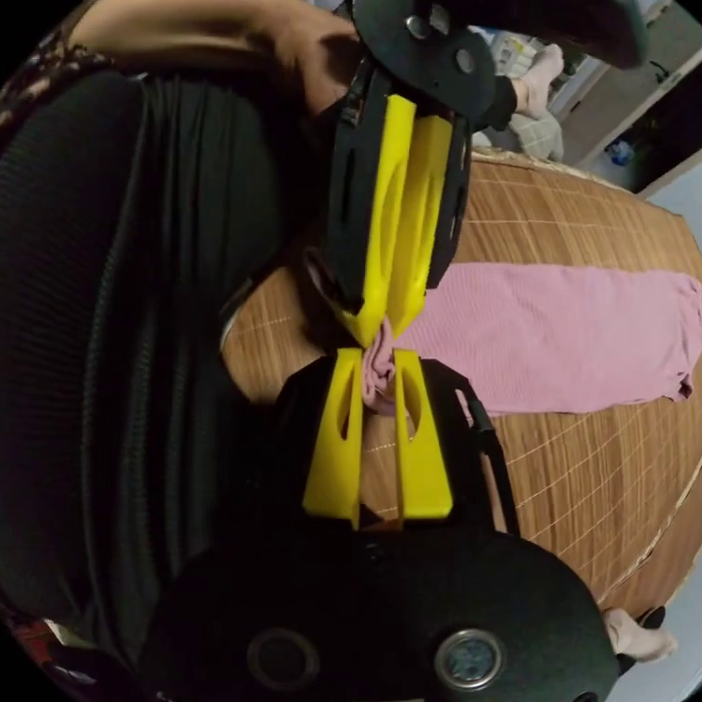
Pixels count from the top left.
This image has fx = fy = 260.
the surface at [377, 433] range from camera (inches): 11
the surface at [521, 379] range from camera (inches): 11
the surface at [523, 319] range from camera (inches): 11
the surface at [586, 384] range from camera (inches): 11
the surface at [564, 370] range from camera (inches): 11
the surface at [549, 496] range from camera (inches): 10
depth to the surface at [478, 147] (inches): 14
